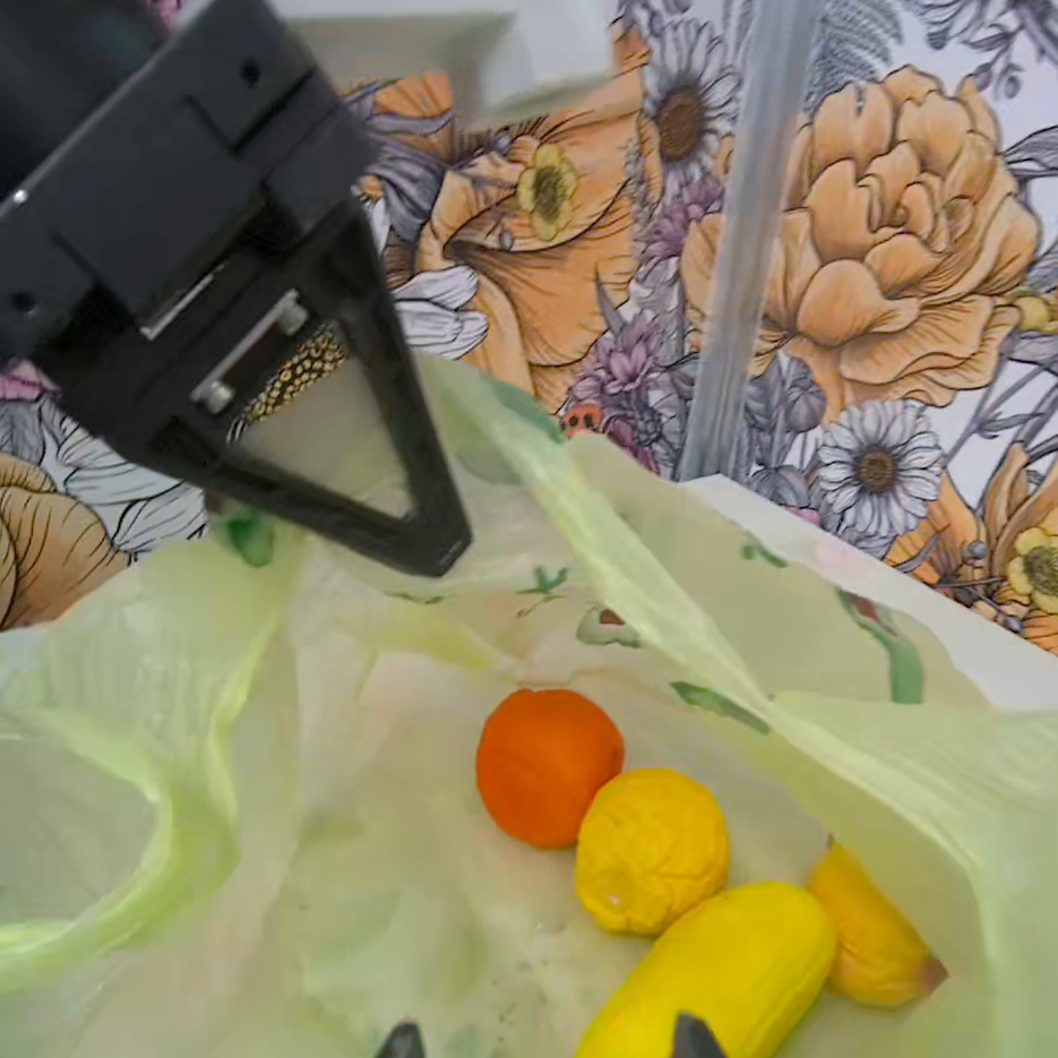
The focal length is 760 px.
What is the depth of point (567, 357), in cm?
72.0
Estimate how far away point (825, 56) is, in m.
0.660
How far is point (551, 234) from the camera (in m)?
0.652
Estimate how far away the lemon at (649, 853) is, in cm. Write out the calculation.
True span ≈ 6.7 cm
Opposite edges: (576, 853), (730, 853)
Span in pixels = 730 - 576 = 154 px
Distance = focal length · true span / span in pixels = 760 · 6.7 / 154 = 33.1 cm
